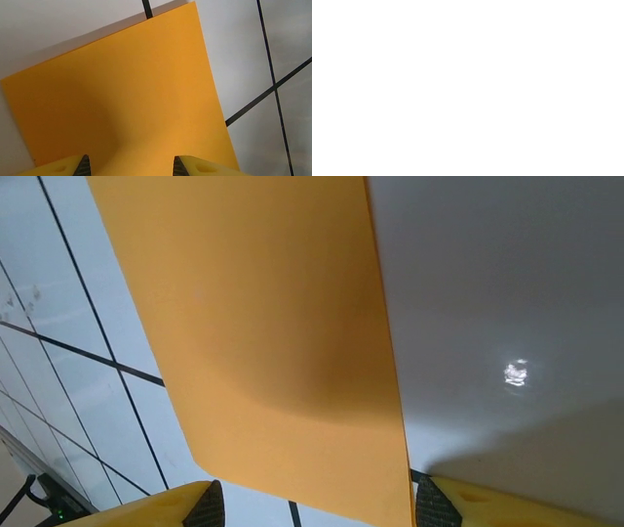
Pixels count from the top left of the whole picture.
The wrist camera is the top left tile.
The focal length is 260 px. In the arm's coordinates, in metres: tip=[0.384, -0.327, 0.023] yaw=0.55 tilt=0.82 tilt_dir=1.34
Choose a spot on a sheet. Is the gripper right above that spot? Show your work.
Sheet: at (129, 104)
Where the gripper would land: (112, 160)
Error right in the picture ≈ 0.008 m
Error up in the picture ≈ 0.022 m
Picture right, in the arm's axes = (cos(yaw), sin(yaw)) = (cos(0.55), sin(0.55)) = (0.853, 0.523)
Picture up, in the arm's axes = (-sin(yaw), cos(yaw)) = (-0.523, 0.853)
Move = error right × picture right + error up × picture up = 0.008 × (0.853, 0.523) + 0.022 × (-0.523, 0.853) = (-0.005, 0.023) m
Goal = tip + move = (0.384, -0.327) + (-0.005, 0.023) = (0.379, -0.304) m
Length of the move = √((-0.005)² + 0.023²) = 0.024 m
Lined up (within 0.02 m)? 0.024 ≥ 0.02, so no
